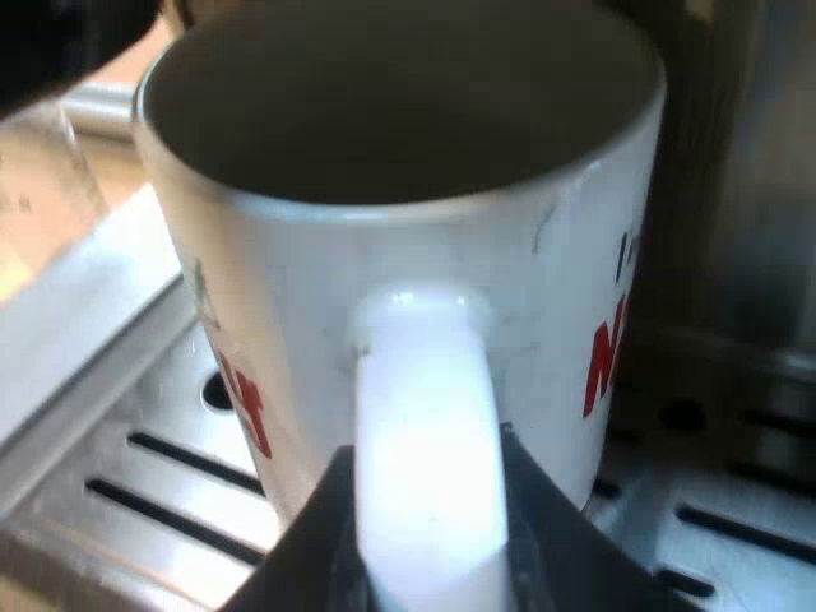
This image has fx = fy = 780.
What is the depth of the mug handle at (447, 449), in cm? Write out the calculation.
Actual span ~ 1.6 cm
Endpoints: (356, 454), (500, 447)
Apparent span = sqrt((500 - 356)**2 + (454 - 447)**2) = 144 px
Depth = focal length * actual span / apparent span = 780 * 1.6 / 144 = 8.7 cm
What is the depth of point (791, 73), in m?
0.143
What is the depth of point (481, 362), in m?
0.099
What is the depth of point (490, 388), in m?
0.097
